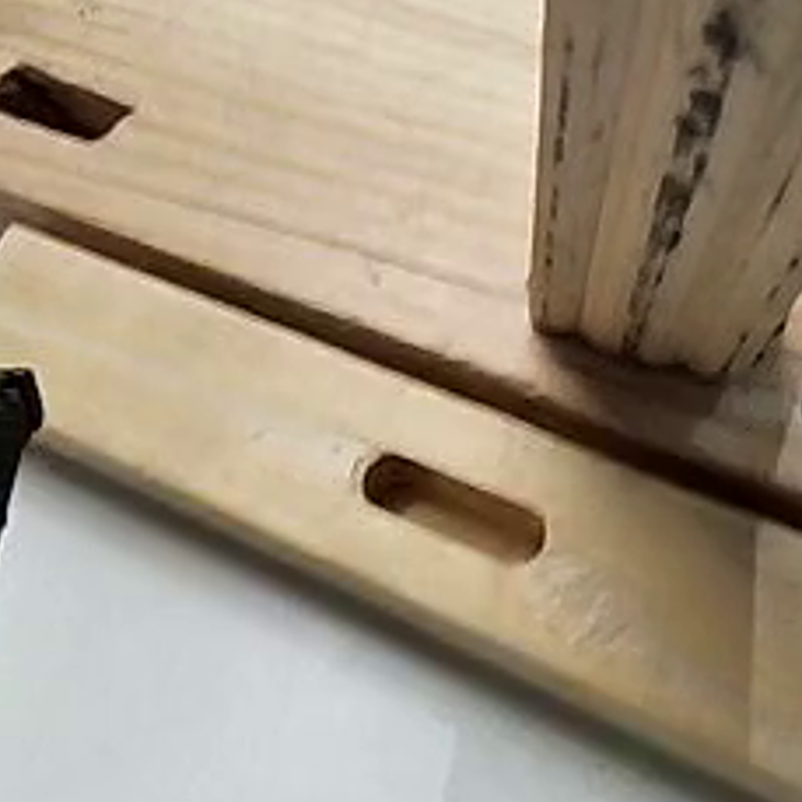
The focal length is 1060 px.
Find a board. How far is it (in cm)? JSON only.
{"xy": [688, 625], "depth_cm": 14.1}
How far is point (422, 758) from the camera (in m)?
0.150
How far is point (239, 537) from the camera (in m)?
0.160
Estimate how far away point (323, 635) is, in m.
0.161
